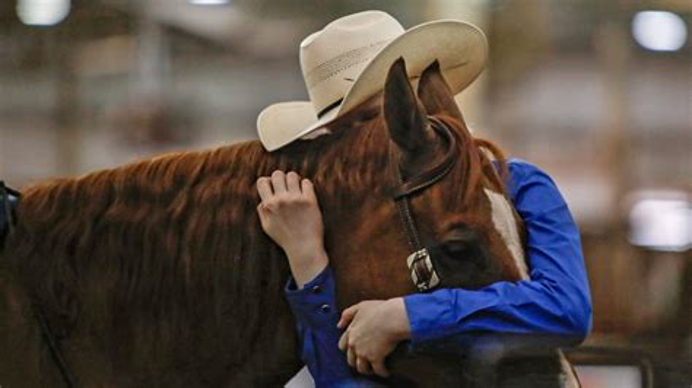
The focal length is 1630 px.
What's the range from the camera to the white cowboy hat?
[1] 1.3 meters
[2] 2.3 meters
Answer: 2
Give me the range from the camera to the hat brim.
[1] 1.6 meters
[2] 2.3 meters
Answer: 2
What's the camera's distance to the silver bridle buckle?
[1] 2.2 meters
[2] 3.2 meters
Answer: 1
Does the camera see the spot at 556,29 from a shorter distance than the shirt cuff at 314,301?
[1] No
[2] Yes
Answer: 1
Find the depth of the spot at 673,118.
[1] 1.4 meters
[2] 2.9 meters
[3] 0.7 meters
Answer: 2
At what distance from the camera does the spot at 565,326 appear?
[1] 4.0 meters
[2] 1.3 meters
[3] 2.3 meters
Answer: 3
